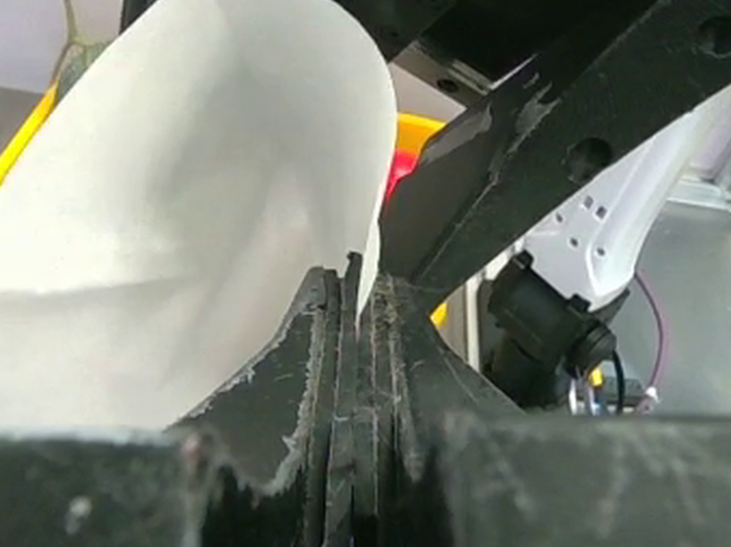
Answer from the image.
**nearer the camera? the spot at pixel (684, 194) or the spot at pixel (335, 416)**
spot at pixel (335, 416)

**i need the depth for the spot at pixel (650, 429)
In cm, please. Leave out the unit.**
3.5

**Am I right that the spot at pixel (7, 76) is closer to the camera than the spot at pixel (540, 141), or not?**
No

